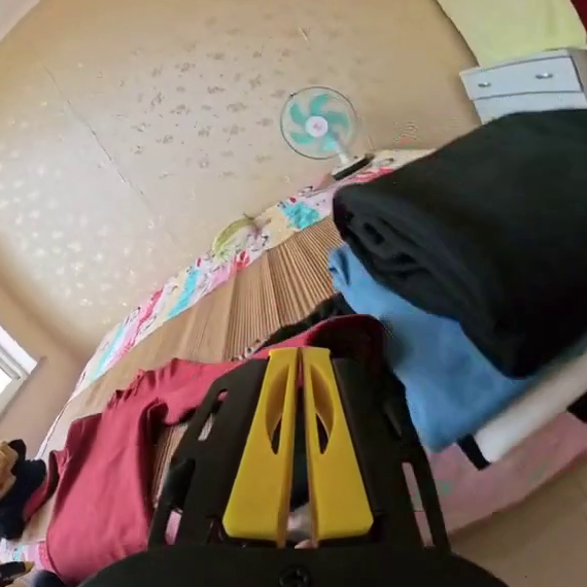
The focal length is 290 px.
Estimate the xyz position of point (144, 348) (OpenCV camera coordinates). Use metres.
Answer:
(-0.620, 0.206, 1.097)

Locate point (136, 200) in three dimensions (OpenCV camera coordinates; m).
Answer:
(-1.020, -0.655, 1.748)

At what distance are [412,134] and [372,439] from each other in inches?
83.23

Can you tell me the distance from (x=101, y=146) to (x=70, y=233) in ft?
2.105

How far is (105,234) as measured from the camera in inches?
70.31

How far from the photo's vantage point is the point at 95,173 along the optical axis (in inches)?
64.54

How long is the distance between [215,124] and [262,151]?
34.1 centimetres

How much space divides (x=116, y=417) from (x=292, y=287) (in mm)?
601

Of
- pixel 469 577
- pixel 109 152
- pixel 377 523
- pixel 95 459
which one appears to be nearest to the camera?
pixel 469 577

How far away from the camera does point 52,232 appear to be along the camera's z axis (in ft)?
5.614

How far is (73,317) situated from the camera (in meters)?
1.950

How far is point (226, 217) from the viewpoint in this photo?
1866 mm

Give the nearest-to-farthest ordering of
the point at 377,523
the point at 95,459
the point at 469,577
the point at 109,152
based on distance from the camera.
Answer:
the point at 469,577, the point at 377,523, the point at 95,459, the point at 109,152

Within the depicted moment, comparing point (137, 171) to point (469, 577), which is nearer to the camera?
point (469, 577)

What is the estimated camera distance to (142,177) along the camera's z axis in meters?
1.705

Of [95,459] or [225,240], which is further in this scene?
[225,240]

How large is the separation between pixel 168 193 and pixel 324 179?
3.217ft

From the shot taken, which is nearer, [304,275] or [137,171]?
[304,275]

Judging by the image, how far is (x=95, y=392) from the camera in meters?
1.086

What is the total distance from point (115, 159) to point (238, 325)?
1675 millimetres

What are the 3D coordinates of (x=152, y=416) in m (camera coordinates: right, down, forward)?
(-0.308, 0.252, 0.541)

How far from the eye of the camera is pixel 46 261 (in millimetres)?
1771

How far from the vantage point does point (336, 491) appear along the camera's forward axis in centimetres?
5.8
